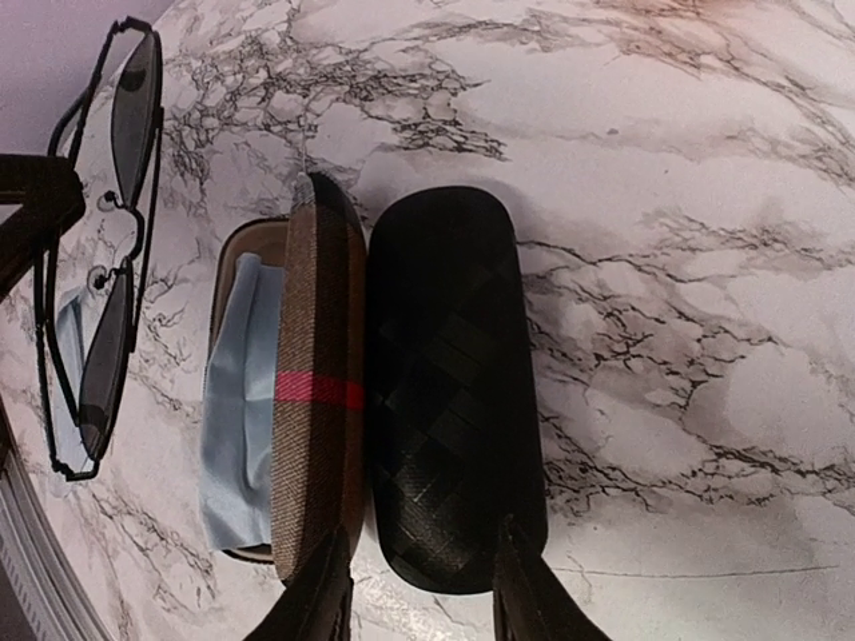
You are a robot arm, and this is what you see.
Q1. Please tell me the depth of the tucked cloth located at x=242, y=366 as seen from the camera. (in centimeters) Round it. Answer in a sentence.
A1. Relative to the camera, the tucked cloth located at x=242, y=366 sits at a depth of 20 centimeters.

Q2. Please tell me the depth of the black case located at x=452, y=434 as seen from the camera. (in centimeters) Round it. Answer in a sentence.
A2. Relative to the camera, the black case located at x=452, y=434 sits at a depth of 15 centimeters.

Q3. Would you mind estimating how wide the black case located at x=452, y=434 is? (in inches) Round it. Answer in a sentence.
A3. A gripper closing on the black case located at x=452, y=434 needs an opening of about 2 inches.

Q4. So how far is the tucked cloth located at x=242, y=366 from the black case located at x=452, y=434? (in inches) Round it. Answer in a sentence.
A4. A string stretched from the tucked cloth located at x=242, y=366 to the black case located at x=452, y=434 would measure 4 inches.

